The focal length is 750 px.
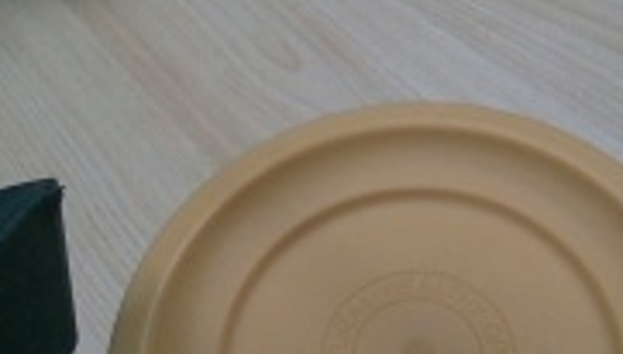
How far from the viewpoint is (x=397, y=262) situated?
106mm

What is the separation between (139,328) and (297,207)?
28 mm

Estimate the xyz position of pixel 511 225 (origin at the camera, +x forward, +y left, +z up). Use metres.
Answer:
(0.106, -0.029, -0.007)

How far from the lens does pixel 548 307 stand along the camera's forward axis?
0.321 feet

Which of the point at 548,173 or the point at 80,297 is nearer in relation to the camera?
the point at 548,173

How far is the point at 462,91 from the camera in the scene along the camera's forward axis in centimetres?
23.4

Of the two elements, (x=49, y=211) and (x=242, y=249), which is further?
(x=242, y=249)

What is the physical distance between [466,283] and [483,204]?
1.3 centimetres

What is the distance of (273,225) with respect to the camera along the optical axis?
4.32 inches

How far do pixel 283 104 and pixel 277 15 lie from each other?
0.045m

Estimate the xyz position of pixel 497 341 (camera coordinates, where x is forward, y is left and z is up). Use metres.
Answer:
(0.097, -0.024, -0.021)

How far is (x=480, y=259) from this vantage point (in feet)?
0.341

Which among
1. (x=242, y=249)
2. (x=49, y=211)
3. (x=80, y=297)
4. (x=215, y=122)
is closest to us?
(x=49, y=211)

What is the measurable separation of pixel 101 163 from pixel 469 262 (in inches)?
6.29

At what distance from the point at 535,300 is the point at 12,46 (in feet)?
0.776

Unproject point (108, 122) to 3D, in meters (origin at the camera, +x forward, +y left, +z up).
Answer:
(0.247, 0.066, 0.018)

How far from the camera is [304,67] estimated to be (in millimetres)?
251

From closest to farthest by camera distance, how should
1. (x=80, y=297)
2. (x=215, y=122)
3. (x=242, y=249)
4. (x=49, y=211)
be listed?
(x=49, y=211) → (x=242, y=249) → (x=80, y=297) → (x=215, y=122)

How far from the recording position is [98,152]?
240 millimetres

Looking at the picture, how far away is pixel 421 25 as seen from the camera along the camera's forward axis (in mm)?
256

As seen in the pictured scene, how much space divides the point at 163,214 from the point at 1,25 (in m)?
0.120

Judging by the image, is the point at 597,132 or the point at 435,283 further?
the point at 597,132

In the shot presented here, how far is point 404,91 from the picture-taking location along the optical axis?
23.8cm
